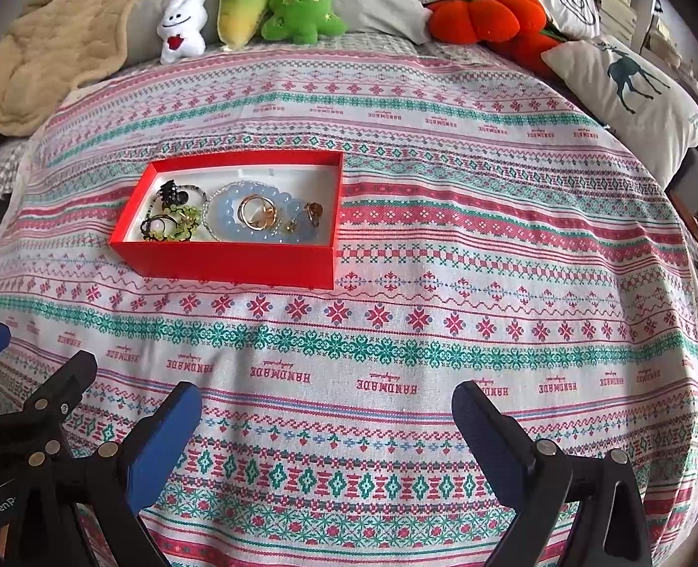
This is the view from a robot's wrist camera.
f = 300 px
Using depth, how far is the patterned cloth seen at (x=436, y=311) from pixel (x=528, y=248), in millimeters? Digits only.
124
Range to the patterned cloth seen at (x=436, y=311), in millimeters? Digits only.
209
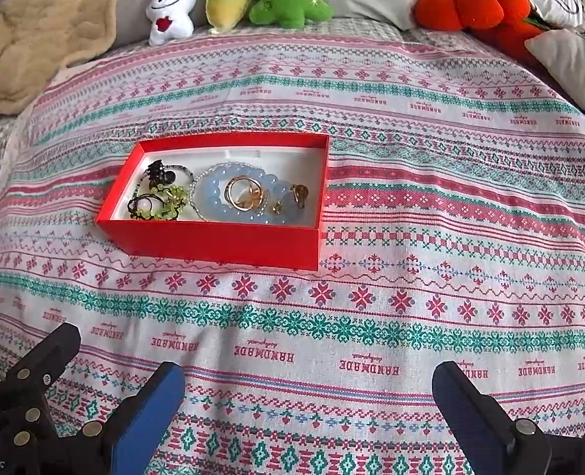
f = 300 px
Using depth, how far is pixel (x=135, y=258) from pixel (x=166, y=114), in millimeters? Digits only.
205
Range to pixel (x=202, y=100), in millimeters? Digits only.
359
